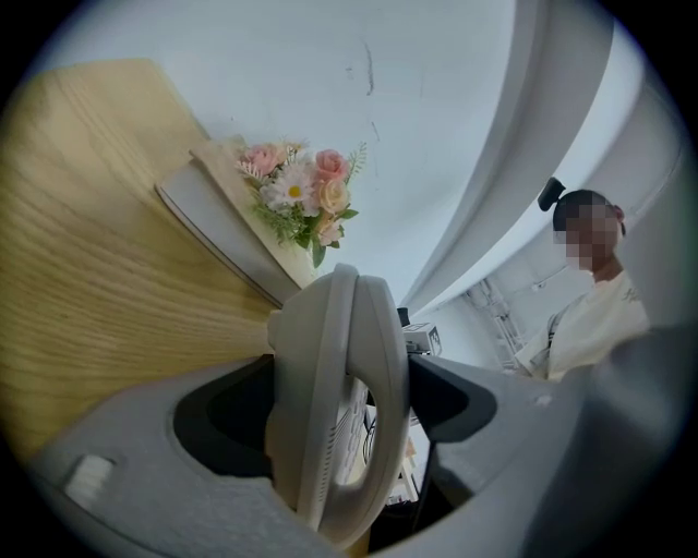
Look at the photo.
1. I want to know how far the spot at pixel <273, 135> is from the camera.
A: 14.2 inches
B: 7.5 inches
B
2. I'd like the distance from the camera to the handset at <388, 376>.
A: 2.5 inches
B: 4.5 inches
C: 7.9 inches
A
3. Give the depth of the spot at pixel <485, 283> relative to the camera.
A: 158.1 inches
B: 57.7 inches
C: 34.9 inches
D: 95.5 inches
D
